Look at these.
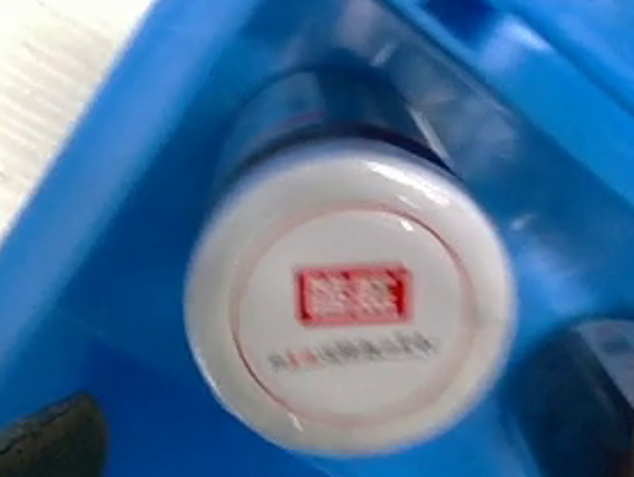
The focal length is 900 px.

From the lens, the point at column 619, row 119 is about 14.1 centimetres away.
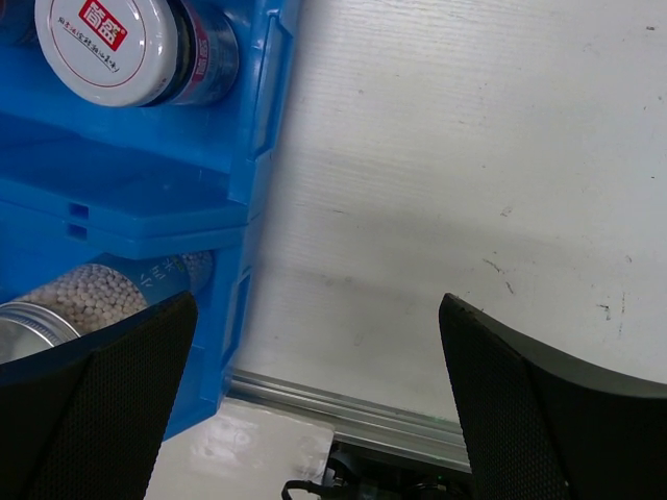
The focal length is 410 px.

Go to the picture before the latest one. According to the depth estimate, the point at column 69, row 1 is 24.2 centimetres from the camera.
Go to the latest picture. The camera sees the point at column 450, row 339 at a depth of 13.3 centimetres.
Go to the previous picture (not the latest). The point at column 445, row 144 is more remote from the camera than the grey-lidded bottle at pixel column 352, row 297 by 8.9 centimetres.
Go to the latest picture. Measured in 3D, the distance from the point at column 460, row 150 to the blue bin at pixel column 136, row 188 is 19.8 centimetres.
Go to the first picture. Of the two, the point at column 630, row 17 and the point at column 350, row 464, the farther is the point at column 350, row 464.
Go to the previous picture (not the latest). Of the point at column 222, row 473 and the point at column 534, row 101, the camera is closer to the point at column 534, row 101.
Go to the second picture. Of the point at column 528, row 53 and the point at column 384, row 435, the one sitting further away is the point at column 384, row 435.
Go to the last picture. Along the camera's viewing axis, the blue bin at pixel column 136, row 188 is 22.5 centimetres out.
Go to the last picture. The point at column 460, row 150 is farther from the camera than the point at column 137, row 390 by 15.8 centimetres.
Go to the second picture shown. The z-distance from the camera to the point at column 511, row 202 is 27.1 centimetres.
